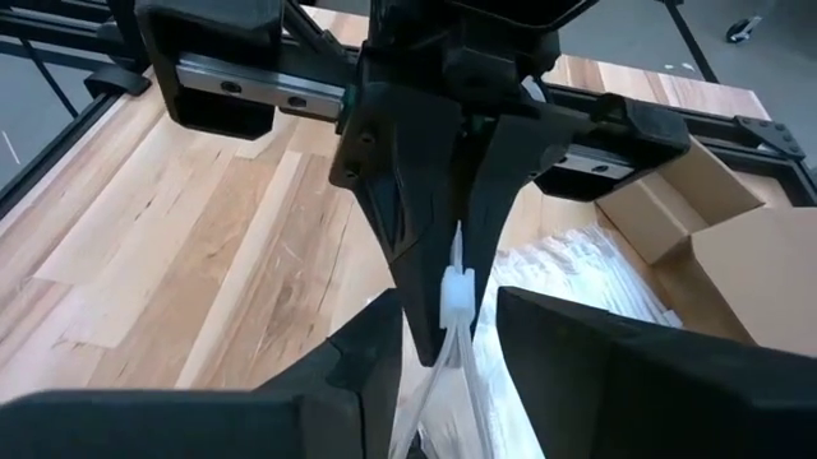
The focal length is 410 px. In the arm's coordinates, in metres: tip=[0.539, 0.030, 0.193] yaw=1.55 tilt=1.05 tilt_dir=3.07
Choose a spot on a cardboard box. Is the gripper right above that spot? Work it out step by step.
Cardboard box: at (728, 249)
Spot straight below the gripper: (444, 321)
Error right in the picture ≈ 0.259 m
Error up in the picture ≈ 0.145 m
Picture right, in the arm's axes = (cos(yaw), sin(yaw)) = (cos(1.55), sin(1.55)) = (0.021, 1.000)
Picture up, in the arm's axes = (-sin(yaw), cos(yaw)) = (-1.000, 0.021)
Move = error right × picture right + error up × picture up = 0.259 × (0.021, 1.000) + 0.145 × (-1.000, 0.021) = (-0.140, 0.262) m
New position = tip + move = (0.539, 0.030) + (-0.140, 0.262) = (0.399, 0.292) m
Distance to move = √((-0.140)² + 0.262²) = 0.297 m
Lined up (within 0.02 m)? 0.297 ≥ 0.02, so no
